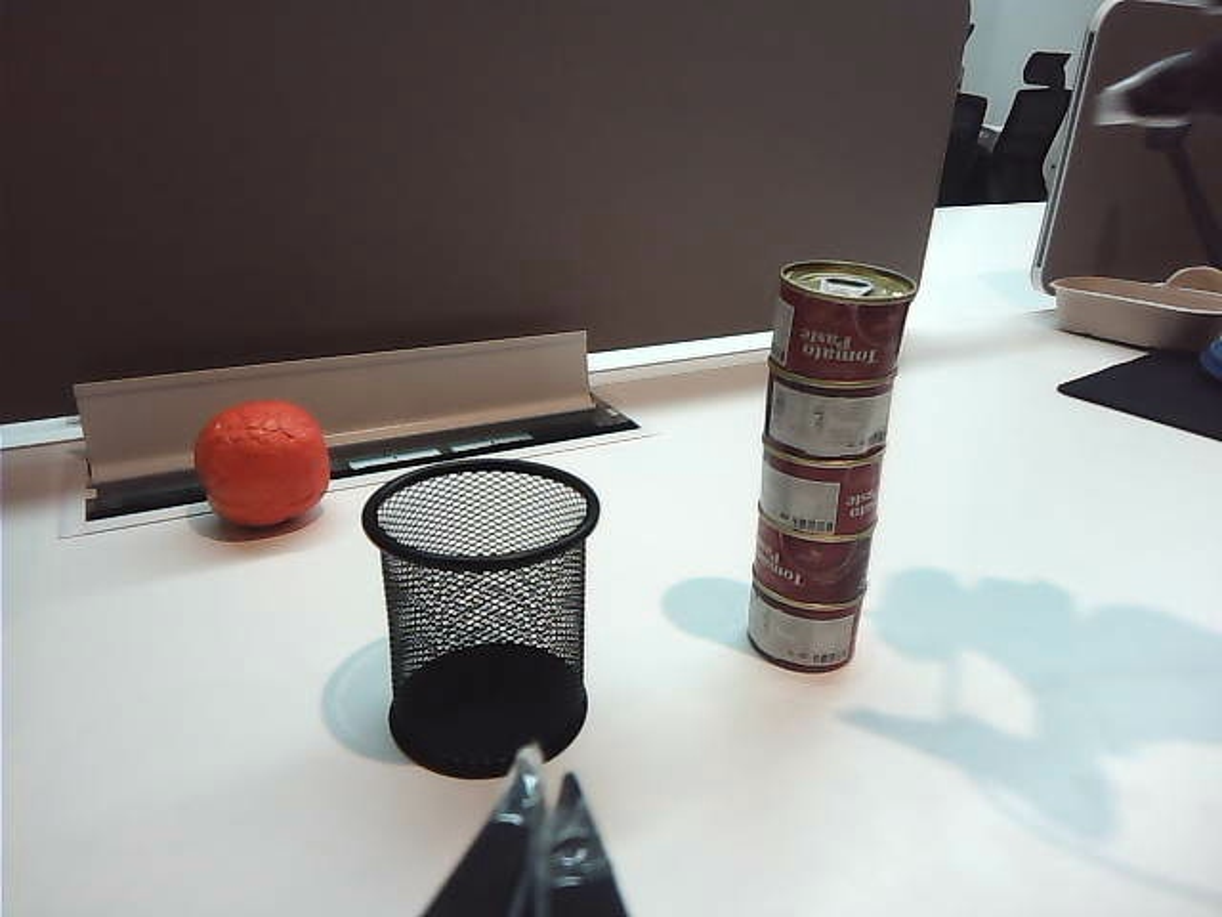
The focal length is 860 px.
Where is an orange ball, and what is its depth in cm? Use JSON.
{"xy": [262, 463], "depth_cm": 48.2}
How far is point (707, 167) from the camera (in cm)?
76.1
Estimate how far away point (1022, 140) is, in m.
3.391
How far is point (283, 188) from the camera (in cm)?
61.0
